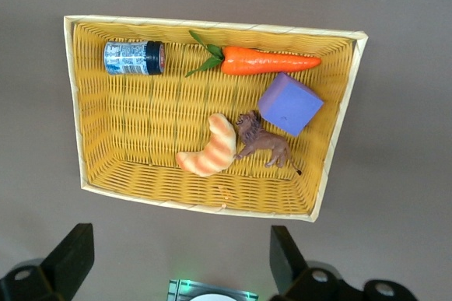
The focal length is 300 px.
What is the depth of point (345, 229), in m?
0.55
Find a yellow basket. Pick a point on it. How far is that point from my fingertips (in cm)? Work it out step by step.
Where the fingertips would meet: pixel (185, 232), depth ≈ 16.4 cm
Yellow basket: pixel (195, 203), depth ≈ 49.1 cm
Forward = object depth − fingertip depth = 49.1 − 16.4 = 32.7 cm
Right of the fingertips ≈ -0.4 cm
Down from the fingertips ≈ 7.2 cm
Distance = √(forward² + right² + down²) = √(32.7² + (-0.4)² + 7.2²) = 33.5 cm
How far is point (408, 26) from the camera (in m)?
0.42
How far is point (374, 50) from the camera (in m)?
0.43
